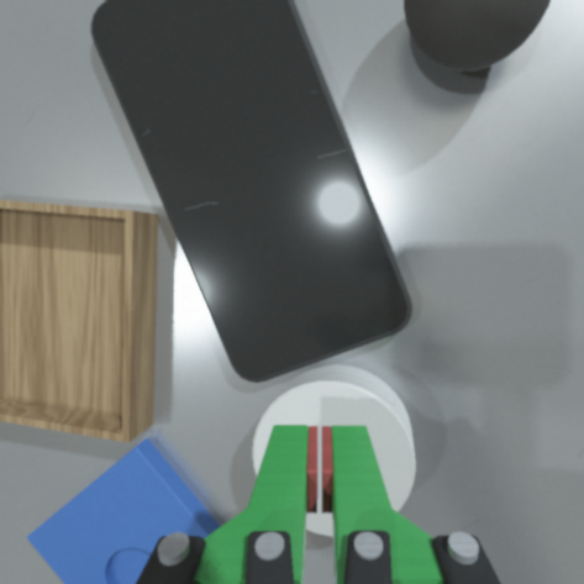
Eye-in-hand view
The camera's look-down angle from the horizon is 75 degrees.
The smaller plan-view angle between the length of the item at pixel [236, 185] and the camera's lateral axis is 67 degrees.
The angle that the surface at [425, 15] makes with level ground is 64 degrees.
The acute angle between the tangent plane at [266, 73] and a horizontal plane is 0 degrees.
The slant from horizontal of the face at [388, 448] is 0 degrees.
